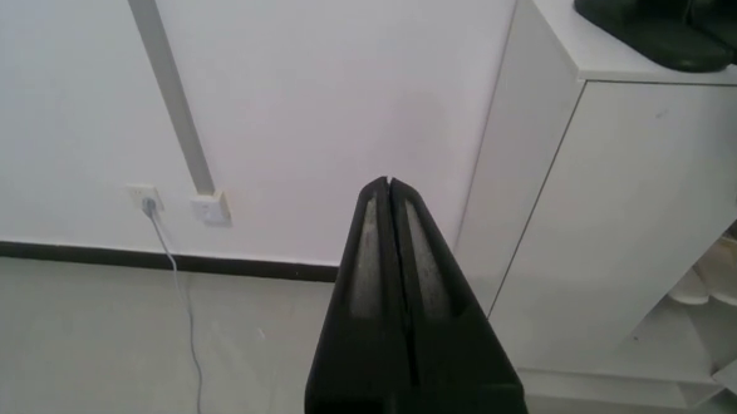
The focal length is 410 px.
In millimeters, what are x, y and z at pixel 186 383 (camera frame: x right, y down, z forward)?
(-385, 371, 840)

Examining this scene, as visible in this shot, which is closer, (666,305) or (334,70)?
(334,70)

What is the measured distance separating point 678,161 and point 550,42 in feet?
0.562

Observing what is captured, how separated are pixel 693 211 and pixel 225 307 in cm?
88.2

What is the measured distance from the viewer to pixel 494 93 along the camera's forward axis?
2.083 ft

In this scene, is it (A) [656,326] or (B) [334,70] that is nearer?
(B) [334,70]

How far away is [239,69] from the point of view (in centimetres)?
63.1

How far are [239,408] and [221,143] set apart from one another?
0.527 meters

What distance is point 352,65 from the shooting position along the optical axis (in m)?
0.619

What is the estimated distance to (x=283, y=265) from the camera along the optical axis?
0.961 meters

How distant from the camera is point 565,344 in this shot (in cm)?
68.9

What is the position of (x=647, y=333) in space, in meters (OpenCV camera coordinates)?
(0.536, 0.244, 0.800)

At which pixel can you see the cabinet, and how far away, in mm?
(608, 230), 481 mm

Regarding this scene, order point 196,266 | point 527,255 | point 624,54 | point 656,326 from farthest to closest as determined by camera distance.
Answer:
point 196,266
point 656,326
point 527,255
point 624,54

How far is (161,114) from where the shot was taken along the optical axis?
69.7 cm

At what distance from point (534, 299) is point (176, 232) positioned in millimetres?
754

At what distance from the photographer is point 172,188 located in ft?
2.690

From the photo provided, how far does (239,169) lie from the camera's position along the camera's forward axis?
0.773 m
